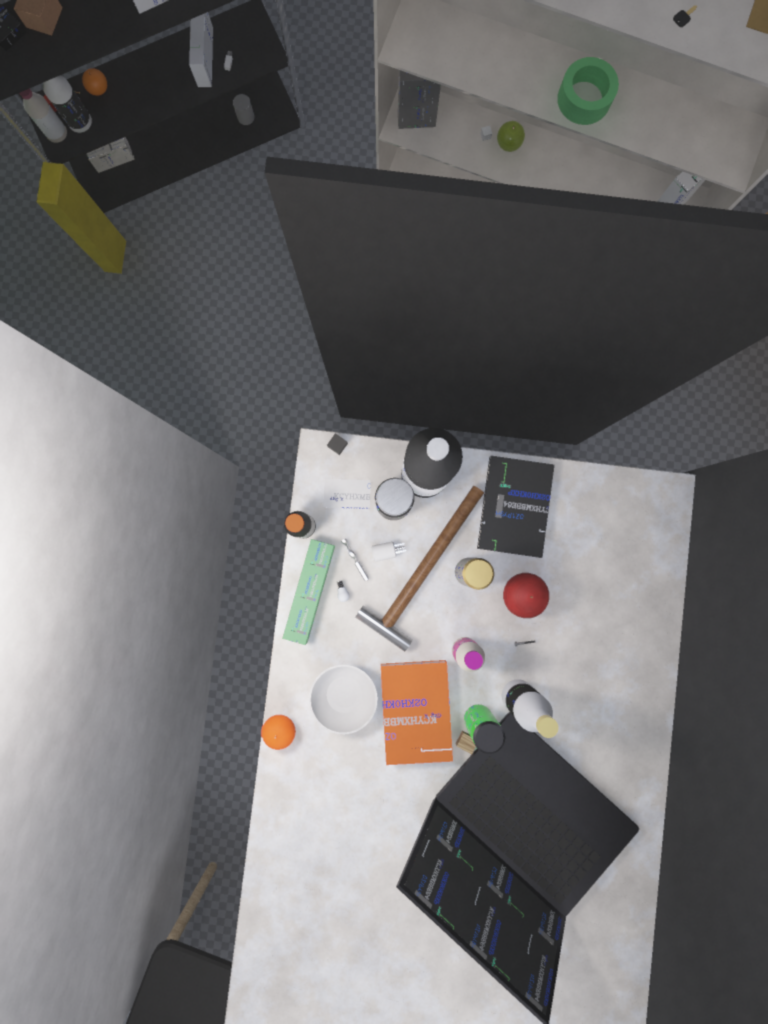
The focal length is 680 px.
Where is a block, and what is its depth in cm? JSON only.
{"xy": [465, 742], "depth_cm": 122.2}
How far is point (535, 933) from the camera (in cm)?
114.9
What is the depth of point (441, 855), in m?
1.146
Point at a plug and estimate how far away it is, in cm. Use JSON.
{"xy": [385, 551], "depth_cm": 123.6}
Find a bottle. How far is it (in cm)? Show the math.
Pixel: (529, 708)
Edge pixels: (518, 722), (543, 696)
Size in the image = √((543 − 518)² + (722 − 696)²) = 36 px
Real size ≈ 5.8 cm
Distance = focal length × real size ÷ size in the image = 680 × 5.8 ÷ 36 = 109.6 cm
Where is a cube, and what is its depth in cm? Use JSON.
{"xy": [337, 444], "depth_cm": 124.9}
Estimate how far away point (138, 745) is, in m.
1.539
